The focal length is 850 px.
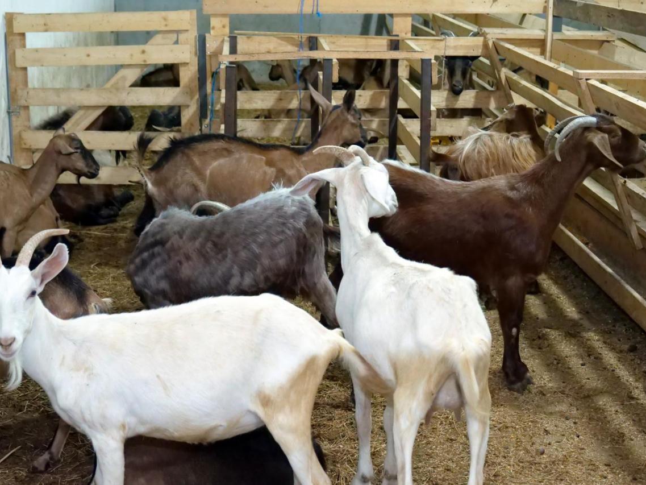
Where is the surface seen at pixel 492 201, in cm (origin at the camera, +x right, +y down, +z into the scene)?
(112, -27, 562)

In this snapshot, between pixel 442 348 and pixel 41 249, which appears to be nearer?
pixel 442 348

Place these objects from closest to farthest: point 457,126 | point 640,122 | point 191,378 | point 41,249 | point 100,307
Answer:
point 191,378 → point 100,307 → point 640,122 → point 41,249 → point 457,126

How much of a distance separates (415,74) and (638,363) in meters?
7.54

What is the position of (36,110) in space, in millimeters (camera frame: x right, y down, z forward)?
(-3423, -1576, 10131)

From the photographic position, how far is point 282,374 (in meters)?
3.56

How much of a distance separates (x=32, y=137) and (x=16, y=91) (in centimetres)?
47

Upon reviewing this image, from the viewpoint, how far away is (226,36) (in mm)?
8142

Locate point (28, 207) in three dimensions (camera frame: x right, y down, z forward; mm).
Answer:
(-2468, -291, 7107)

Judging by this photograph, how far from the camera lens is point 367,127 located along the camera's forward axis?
861cm

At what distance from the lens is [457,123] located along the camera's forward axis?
8.61m

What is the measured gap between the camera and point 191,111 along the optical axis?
843 centimetres

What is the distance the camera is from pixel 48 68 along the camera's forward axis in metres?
10.4

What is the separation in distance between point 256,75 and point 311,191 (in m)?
10.8

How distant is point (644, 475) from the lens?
4.66 metres

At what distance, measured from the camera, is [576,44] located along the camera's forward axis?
9.47m

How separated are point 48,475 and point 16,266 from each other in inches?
58.8

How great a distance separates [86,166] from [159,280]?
2931 millimetres

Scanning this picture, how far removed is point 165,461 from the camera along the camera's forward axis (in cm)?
417

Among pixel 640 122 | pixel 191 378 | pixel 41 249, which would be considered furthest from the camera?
pixel 41 249

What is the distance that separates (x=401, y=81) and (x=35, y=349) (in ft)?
18.9

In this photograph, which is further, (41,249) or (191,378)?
(41,249)

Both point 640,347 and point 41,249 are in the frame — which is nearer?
point 640,347
